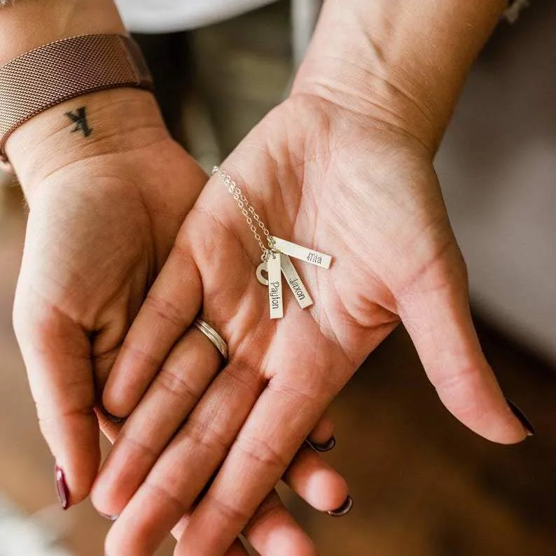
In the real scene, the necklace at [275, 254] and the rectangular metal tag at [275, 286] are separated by 1.4 cm, point to point.
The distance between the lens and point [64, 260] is 32.4 cm.
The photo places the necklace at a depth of 35.4 cm.
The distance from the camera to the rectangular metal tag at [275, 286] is 34.8 cm.
